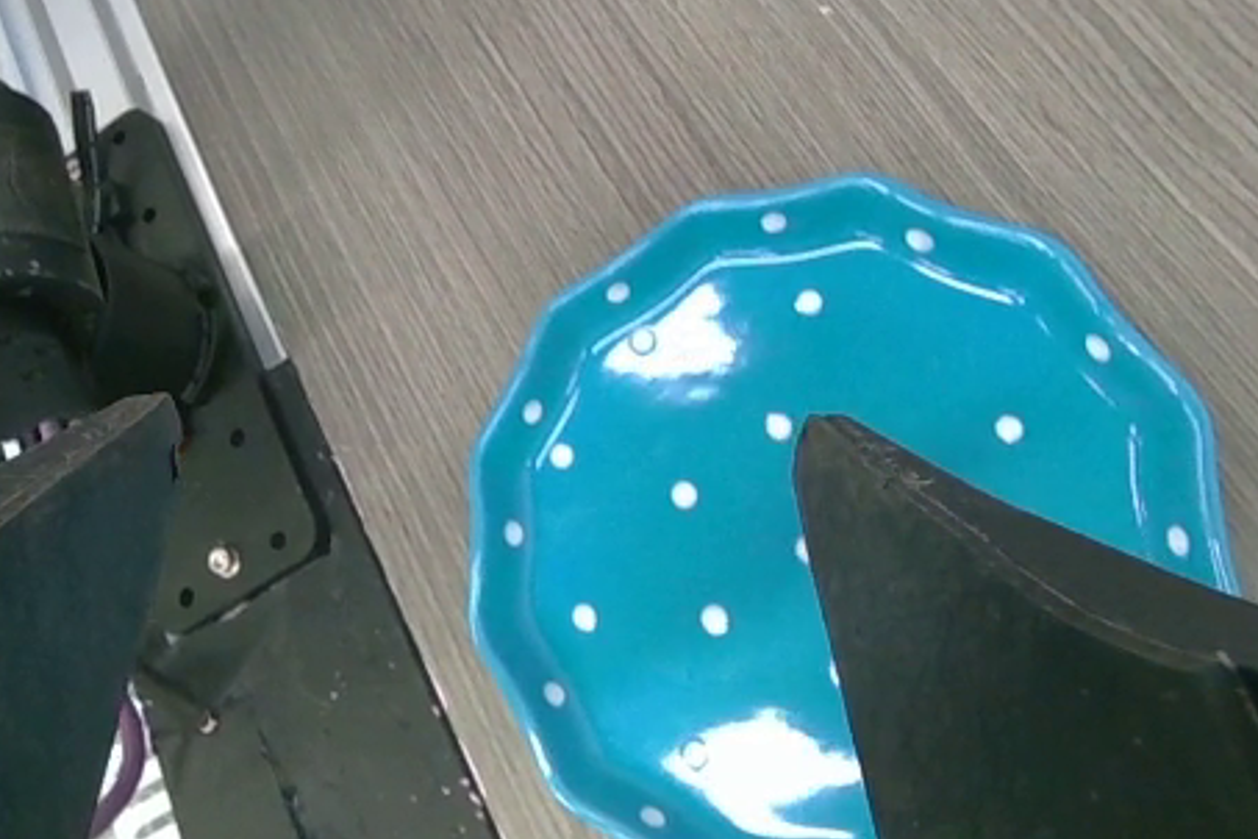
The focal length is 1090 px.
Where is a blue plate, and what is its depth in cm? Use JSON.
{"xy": [648, 629], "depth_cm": 31.0}
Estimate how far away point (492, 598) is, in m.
0.318
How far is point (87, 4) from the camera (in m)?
0.470
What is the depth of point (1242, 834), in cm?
6.2
